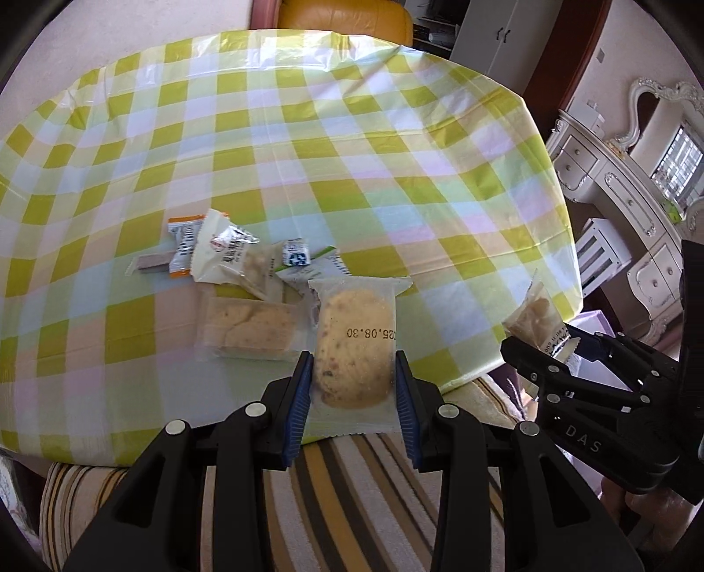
Question: the depth at the spot at (x=521, y=436)? Roughly is fine. Answer in a sentence.
Answer: Relative to the camera, the spot at (x=521, y=436) sits at a depth of 2 inches.

Question: 17 inches: is the spot at (x=200, y=182) farther than that from the camera? (Y/N)
Answer: N

Question: Give the depth of the spot at (x=128, y=269) relative to the camera. Roughly is fine. Answer in a sentence.
Answer: The z-distance from the camera to the spot at (x=128, y=269) is 8 inches.

Question: For this image, determine the depth of the spot at (x=420, y=272). Roughly is fine. Answer in a sentence.
Answer: The camera sees the spot at (x=420, y=272) at a depth of 10 inches.

Question: how far away is the spot at (x=306, y=370) from the camera in this shot
Roughly is fine. Answer in a sentence.
Answer: The camera's distance to the spot at (x=306, y=370) comes out to 4 inches.

Question: Check whether the distance from the camera to the spot at (x=460, y=405) is below 10 inches. (Y/N)
Answer: Y

